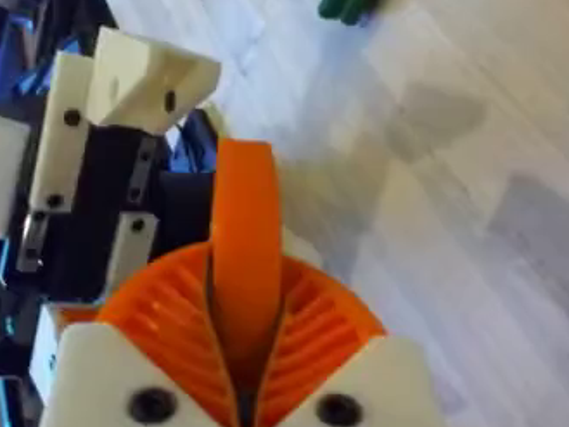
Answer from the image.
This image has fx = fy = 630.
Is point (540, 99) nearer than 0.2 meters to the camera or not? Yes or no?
No.
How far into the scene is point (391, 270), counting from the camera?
0.372 meters.
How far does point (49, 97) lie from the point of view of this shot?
0.273 meters.
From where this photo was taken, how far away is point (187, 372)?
0.146 meters.
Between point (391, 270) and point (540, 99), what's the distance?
0.124 meters.
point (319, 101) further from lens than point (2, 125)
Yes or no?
Yes.
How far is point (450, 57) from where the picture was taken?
0.341 meters.
